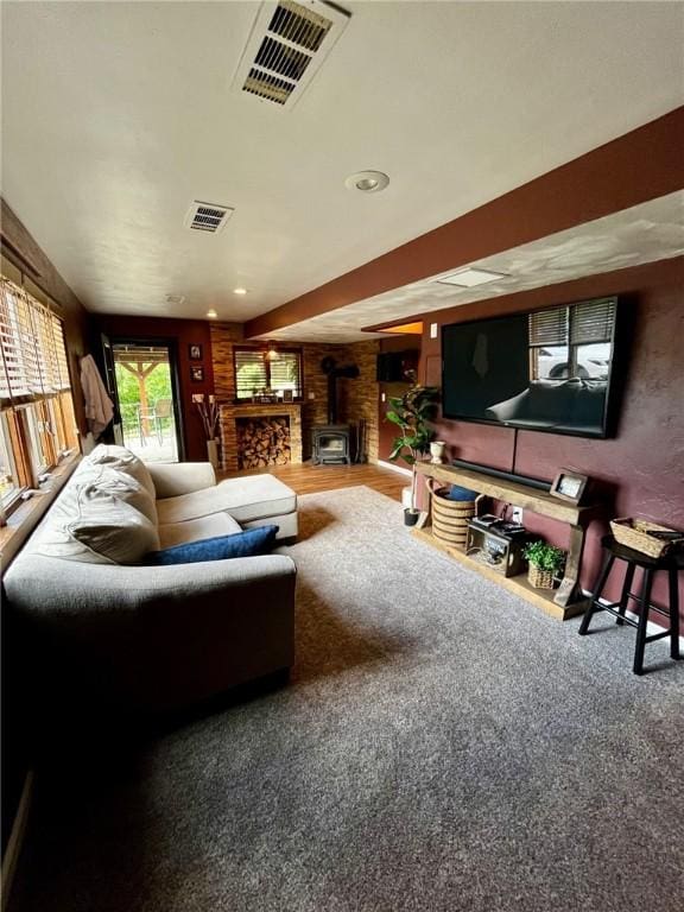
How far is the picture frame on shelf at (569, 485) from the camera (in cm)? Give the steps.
Endpoints: (553, 481), (585, 493)
True span ≈ 21.4 cm
Span in the image = √((585 - 553)² + (493 - 481)²) = 34 px
Focal length ≈ 370 px
Depth = focal length · true span / span in the image = 370 · 21.4 / 34 = 232.9 cm
